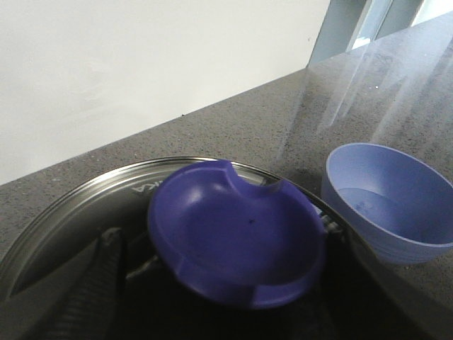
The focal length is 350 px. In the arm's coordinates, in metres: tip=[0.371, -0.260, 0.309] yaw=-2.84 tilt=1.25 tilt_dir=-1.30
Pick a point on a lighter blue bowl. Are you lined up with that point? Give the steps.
Lighter blue bowl: at (393, 198)
Where the gripper would land, going straight down: (224, 259)
Offset right in the image: about 0.229 m
Offset up in the image: about 0.226 m
Image right, in the arm's axes = (cos(yaw), sin(yaw)) = (cos(-2.84), sin(-2.84)) = (-0.955, -0.297)
Image up, in the arm's axes = (-sin(yaw), cos(yaw)) = (0.297, -0.955)
Move = offset right * image right + offset up * image up = 0.229 * (-0.955, -0.297) + 0.226 * (0.297, -0.955) = (-0.152, -0.284) m
Goal = tip + move = (0.371, -0.260) + (-0.152, -0.284) = (0.219, -0.544) m
Length of the move = sqrt((-0.152)^2 + (-0.284)^2) = 0.322 m
Lined up (within 0.02 m)? 0.322 >= 0.02, so no
